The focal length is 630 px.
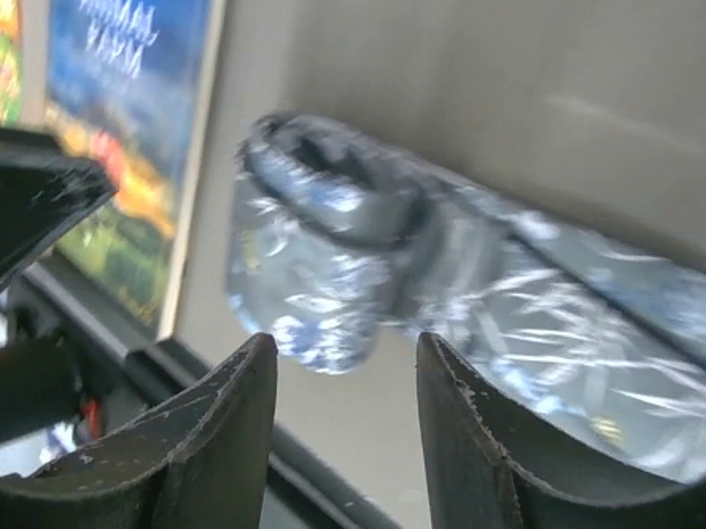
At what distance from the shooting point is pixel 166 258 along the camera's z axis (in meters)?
0.323

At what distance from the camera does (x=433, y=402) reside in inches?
4.71

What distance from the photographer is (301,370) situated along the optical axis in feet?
0.941

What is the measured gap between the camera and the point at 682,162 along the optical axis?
16.8cm

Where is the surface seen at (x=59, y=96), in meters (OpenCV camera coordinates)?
(-0.174, -0.100, 0.368)

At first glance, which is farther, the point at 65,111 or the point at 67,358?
the point at 67,358

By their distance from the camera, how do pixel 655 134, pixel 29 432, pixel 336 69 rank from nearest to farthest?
pixel 655 134 < pixel 336 69 < pixel 29 432

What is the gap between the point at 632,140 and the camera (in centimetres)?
17.5

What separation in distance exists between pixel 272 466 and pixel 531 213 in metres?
0.202

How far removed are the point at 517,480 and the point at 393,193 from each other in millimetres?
136

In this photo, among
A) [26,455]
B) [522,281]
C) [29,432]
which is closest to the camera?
[522,281]

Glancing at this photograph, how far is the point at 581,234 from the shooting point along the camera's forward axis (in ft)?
0.609

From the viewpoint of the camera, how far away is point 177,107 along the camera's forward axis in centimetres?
29.5

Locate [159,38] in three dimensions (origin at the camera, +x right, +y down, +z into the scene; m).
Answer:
(-0.091, -0.106, 0.293)

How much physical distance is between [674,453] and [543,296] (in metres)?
0.057

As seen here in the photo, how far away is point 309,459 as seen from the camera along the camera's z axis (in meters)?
0.300

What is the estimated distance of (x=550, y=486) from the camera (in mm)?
64

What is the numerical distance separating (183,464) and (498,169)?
0.513 feet

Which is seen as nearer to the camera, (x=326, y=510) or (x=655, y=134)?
(x=655, y=134)

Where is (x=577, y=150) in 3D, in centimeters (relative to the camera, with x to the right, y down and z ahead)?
(6.8, -3.4, 18.6)

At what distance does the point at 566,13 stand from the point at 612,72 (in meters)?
0.023

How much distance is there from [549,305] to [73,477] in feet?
0.501

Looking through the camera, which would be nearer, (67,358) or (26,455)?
(67,358)
